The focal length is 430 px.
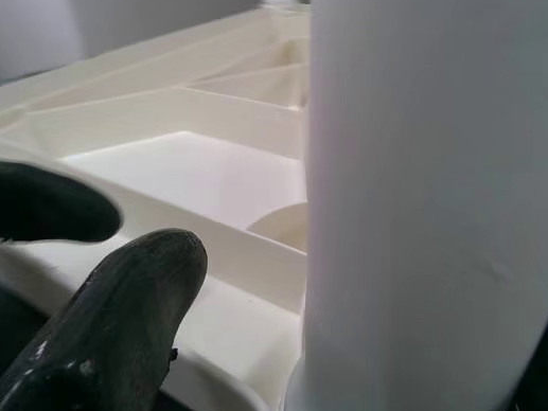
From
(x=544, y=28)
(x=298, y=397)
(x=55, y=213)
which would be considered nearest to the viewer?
(x=544, y=28)

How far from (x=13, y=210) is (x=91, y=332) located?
8.7 cm

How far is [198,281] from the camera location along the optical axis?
0.10 m

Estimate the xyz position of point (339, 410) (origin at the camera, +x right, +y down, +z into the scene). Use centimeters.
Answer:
(1.0, 3.2, 6.8)

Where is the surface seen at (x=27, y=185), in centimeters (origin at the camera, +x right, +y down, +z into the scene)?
(-7.1, -0.6, 12.6)

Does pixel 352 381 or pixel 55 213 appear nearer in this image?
pixel 352 381

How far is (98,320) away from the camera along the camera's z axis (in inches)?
2.41

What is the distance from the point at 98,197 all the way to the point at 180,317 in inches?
2.51

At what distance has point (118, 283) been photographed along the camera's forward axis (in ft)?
0.23

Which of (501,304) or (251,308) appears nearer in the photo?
(501,304)

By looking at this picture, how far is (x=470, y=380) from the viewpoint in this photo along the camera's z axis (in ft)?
0.20

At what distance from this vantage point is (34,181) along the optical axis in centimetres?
12.6

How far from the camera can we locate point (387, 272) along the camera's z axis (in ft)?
0.19

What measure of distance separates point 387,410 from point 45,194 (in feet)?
0.36

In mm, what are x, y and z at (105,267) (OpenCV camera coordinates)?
(-28, 10, 73)

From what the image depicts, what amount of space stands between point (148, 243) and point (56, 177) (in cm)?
6.6

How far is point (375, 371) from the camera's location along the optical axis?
0.06 meters

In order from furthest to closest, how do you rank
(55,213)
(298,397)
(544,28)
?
(55,213), (298,397), (544,28)

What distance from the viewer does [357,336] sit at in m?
0.06

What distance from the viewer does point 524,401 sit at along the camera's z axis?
62mm
